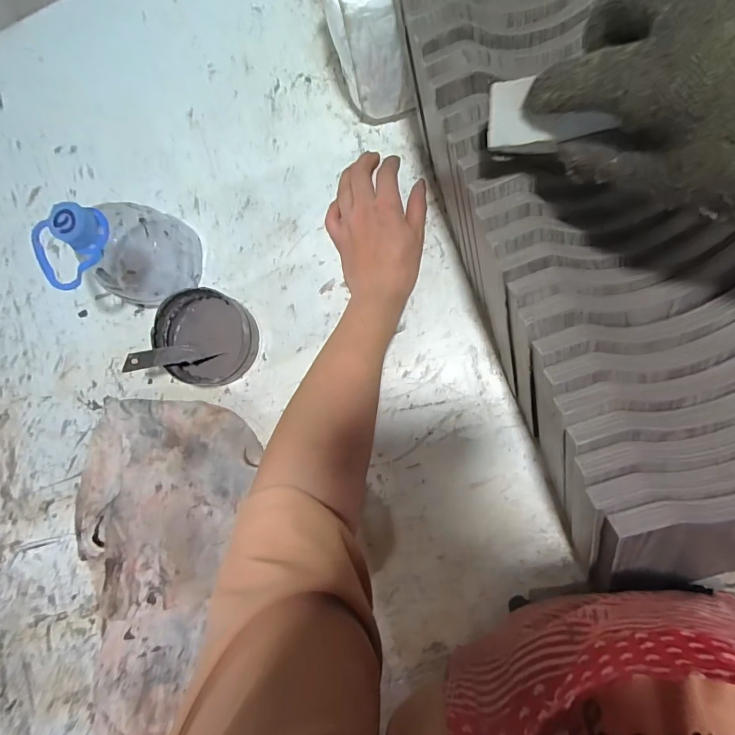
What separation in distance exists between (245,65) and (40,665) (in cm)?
68.3

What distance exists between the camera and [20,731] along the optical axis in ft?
1.47

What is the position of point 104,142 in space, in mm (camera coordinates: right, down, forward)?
(-303, -259, 483)

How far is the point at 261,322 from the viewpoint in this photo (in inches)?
17.11

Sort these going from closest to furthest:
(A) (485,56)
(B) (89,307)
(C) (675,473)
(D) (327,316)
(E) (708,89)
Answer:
(E) (708,89) → (C) (675,473) → (A) (485,56) → (D) (327,316) → (B) (89,307)

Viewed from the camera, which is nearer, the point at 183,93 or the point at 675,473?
the point at 675,473

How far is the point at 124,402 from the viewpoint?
0.42m

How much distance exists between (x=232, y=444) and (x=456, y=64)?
35.7cm

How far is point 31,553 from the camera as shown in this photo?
1.510ft

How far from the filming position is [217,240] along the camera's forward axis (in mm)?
447

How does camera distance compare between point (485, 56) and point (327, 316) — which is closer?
point (485, 56)

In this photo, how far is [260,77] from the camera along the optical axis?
1.499 ft

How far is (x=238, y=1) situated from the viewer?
0.47 meters

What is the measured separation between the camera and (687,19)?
17.1 centimetres

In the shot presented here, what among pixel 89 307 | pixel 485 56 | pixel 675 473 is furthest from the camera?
pixel 89 307

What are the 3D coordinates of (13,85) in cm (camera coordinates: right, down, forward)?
(-42.6, -33.9, 50.3)

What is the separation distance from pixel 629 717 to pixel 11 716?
1.982 feet

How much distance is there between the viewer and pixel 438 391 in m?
0.40

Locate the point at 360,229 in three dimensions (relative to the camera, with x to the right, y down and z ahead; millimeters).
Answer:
(-7, -127, 386)

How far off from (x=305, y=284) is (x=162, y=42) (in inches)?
13.42

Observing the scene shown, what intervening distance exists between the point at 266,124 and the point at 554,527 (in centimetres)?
49.4

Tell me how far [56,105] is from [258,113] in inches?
10.01

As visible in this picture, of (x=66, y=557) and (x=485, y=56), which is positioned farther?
(x=66, y=557)
